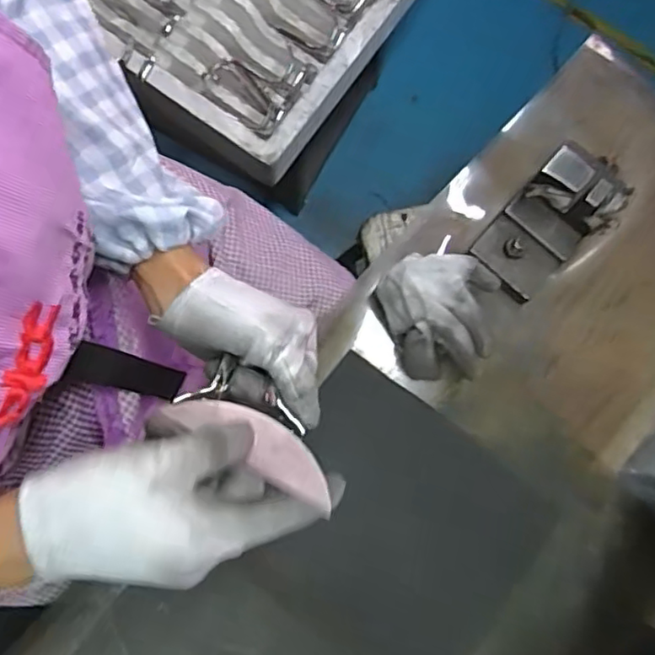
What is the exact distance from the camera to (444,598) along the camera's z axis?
478 millimetres

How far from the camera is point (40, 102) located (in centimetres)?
26.0

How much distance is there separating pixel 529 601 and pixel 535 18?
128.8 cm

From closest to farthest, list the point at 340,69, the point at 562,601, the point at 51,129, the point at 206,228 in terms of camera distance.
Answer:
the point at 51,129 → the point at 206,228 → the point at 562,601 → the point at 340,69

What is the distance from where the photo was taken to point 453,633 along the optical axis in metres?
0.473

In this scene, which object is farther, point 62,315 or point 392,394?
point 392,394

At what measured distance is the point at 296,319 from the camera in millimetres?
374

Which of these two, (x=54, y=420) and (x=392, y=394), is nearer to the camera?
(x=54, y=420)

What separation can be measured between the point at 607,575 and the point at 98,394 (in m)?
0.401

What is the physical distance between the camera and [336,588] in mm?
481

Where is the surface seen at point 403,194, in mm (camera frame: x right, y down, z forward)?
(163, -286, 1349)

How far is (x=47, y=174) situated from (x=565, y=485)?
1.389ft

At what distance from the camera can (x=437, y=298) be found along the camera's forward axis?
17.84 inches

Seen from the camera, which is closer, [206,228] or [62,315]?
[62,315]

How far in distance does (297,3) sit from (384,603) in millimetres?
733

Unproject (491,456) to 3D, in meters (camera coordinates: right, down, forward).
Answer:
(0.127, 0.100, 0.494)

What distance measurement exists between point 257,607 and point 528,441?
0.797 ft

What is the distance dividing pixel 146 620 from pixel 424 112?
1.190m

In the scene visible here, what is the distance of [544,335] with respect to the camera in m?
0.516

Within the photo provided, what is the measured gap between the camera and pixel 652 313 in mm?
535

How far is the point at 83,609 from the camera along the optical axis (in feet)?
1.537

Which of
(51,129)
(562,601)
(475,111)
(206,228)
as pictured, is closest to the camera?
(51,129)

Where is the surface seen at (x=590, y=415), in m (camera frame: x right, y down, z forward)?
(0.212, 0.070, 0.510)
